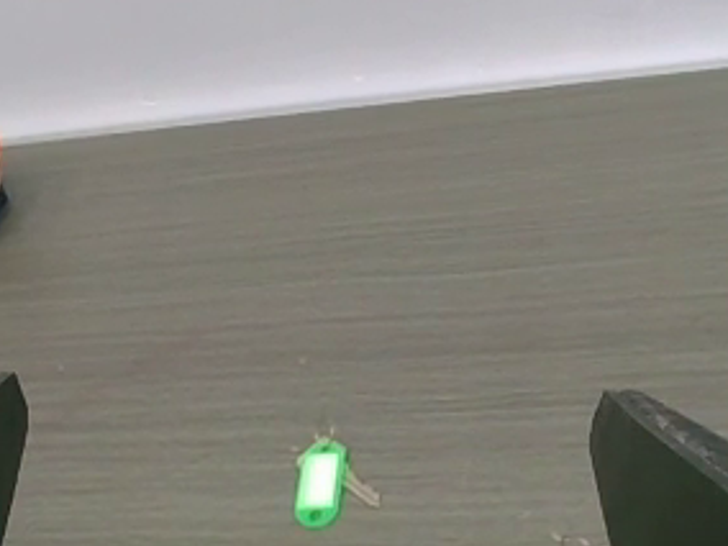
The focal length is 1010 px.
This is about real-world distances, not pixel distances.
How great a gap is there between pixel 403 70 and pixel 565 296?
0.918 feet

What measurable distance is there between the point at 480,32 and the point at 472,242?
0.675ft

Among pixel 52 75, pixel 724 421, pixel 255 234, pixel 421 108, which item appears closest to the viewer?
pixel 724 421

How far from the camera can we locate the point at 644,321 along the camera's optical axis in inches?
20.90

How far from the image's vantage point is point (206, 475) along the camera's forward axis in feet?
1.68

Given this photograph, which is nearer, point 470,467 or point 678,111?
point 470,467

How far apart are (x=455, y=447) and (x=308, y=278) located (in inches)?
6.52

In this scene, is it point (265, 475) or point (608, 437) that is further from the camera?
point (265, 475)

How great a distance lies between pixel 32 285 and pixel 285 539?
0.963 feet

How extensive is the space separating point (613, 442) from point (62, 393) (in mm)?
488

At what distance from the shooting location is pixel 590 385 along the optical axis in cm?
50.6

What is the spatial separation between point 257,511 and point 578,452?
0.512 feet

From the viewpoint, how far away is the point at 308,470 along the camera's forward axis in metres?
0.49

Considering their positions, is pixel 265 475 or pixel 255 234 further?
pixel 255 234

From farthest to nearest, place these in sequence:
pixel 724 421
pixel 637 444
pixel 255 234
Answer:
pixel 255 234 → pixel 724 421 → pixel 637 444

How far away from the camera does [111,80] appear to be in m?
0.81

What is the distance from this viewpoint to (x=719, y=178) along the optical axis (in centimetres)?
60.8

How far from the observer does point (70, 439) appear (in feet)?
1.80

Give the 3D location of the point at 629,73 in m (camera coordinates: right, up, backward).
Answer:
(0.187, 0.141, -0.718)

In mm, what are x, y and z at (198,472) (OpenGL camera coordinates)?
(-85, -103, -513)

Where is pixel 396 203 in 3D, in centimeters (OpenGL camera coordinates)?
(2.0, 4.5, -65.3)

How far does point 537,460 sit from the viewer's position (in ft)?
1.57

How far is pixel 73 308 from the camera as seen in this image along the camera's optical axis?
0.64 metres
